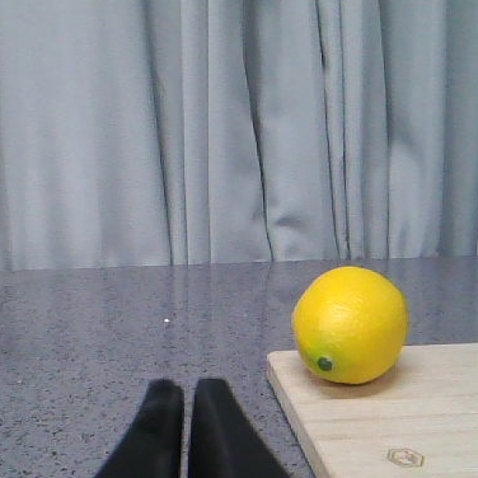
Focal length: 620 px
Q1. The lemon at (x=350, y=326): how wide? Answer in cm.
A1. 6.9cm.

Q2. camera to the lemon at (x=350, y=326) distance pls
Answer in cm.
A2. 35.9cm.

